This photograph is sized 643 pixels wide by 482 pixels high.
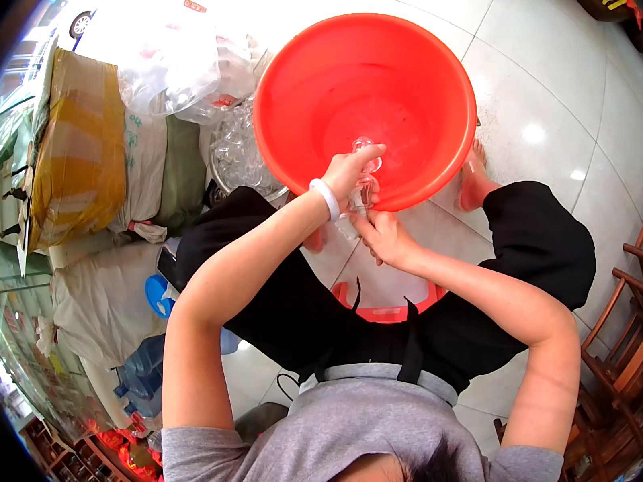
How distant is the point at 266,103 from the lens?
37.7 centimetres

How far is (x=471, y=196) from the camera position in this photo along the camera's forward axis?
51.3cm

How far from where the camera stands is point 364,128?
605 millimetres

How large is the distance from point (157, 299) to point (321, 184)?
1.616 ft

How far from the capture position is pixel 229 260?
260 millimetres

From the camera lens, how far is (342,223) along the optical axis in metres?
0.351

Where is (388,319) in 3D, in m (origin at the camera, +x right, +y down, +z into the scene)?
(0.145, 0.172, 0.509)

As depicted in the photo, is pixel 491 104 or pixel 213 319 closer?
pixel 213 319

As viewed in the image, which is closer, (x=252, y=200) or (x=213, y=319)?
(x=213, y=319)

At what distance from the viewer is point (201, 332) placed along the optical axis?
23.0cm

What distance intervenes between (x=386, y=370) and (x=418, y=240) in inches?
17.97

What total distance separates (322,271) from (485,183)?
528mm

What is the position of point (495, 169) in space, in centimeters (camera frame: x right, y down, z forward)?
(49.3, -20.7, 55.6)

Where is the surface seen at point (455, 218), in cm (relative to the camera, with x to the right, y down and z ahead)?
(37.6, -6.4, 62.3)

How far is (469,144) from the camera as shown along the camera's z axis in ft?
0.994

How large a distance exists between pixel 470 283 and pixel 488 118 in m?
0.571

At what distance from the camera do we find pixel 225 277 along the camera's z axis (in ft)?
0.834

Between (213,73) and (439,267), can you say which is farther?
(213,73)

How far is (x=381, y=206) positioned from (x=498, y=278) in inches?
7.68

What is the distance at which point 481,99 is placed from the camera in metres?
0.510

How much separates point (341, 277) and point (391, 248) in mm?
470
